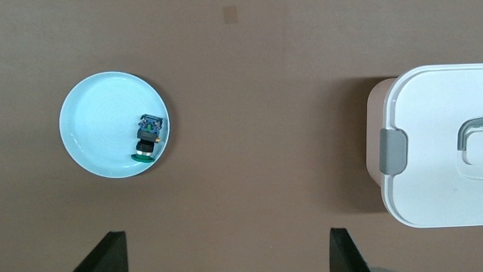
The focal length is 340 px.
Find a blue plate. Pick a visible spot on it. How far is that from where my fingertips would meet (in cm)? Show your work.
Where the fingertips would meet: pixel (230, 235), depth ≈ 16.4 cm
Blue plate: pixel (103, 110), depth ≈ 59.9 cm
Ahead = object depth − fingertip depth = 59.9 − 16.4 = 43.5 cm
Right of the fingertips ≈ -25.1 cm
Down from the fingertips ≈ -5.4 cm
Total distance = √(ahead² + right² + down²) = √(43.5² + (-25.1)² + (-5.4)²) = 50.5 cm
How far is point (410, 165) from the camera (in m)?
0.48
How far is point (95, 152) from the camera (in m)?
0.61
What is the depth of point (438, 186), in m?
0.49
